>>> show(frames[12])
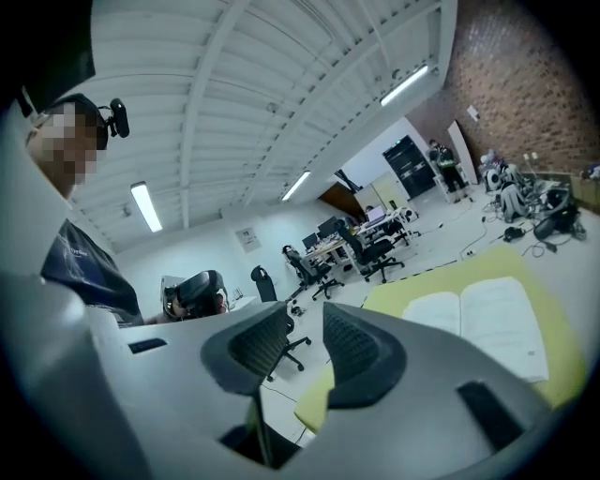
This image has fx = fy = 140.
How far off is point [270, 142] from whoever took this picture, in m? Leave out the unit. 2.18
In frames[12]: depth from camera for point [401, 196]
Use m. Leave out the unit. 4.50
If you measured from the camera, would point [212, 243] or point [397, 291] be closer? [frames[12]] point [397, 291]
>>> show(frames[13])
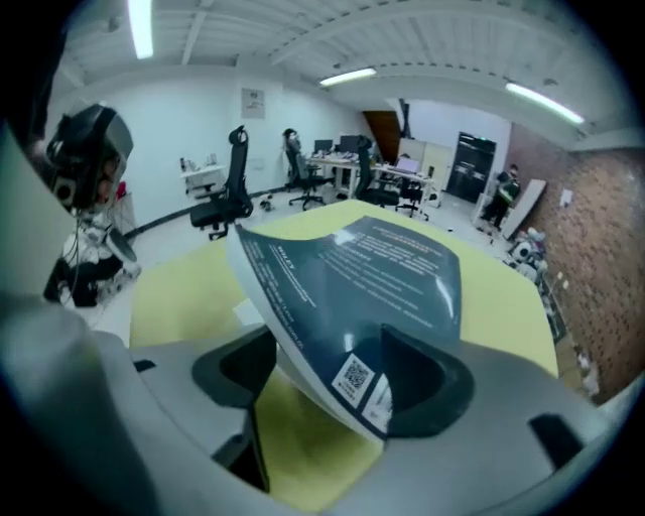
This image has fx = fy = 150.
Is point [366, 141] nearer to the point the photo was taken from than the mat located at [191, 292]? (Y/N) N
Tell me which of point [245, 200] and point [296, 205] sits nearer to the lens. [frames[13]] point [245, 200]
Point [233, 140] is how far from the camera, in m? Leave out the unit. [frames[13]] 1.02
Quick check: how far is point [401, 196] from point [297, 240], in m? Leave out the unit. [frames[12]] 4.12
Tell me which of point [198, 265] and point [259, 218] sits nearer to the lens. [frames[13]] point [198, 265]
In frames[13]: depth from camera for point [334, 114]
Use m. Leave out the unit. 3.28
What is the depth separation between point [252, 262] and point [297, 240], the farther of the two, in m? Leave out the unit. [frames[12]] 1.13
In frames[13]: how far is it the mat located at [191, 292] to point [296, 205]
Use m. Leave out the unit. 2.55
